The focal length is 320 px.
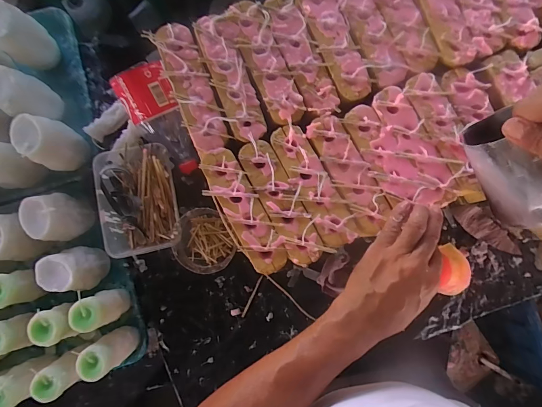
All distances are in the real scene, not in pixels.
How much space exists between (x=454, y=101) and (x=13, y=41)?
682 mm

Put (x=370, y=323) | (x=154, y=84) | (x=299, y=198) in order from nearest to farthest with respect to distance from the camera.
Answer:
(x=370, y=323) < (x=299, y=198) < (x=154, y=84)

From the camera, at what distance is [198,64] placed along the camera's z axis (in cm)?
39.9

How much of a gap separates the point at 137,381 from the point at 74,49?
138.6cm

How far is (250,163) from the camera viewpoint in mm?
392

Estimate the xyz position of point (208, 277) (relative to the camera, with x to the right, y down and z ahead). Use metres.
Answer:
(-0.111, 0.133, 0.581)

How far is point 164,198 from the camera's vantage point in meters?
0.53

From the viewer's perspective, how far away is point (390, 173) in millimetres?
391

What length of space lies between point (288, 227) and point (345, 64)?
0.719 ft

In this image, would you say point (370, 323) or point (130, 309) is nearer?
point (370, 323)

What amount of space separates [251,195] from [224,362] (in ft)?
1.14

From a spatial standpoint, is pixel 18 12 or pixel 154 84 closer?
pixel 154 84

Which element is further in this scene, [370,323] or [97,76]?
[97,76]

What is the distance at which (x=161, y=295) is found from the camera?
57.8cm

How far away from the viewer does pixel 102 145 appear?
59.1 cm

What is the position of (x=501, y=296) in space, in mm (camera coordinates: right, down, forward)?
(434, 174, 581)

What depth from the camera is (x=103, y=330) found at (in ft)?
2.03

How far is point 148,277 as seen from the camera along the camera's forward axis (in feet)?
1.91

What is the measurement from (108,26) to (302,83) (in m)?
1.38

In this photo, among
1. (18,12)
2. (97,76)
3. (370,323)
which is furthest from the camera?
(97,76)

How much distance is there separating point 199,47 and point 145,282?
0.40 m

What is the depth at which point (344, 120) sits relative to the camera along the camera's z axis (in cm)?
40.2

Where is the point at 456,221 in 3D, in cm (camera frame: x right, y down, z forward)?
(34.7, 3.3, 58.2)
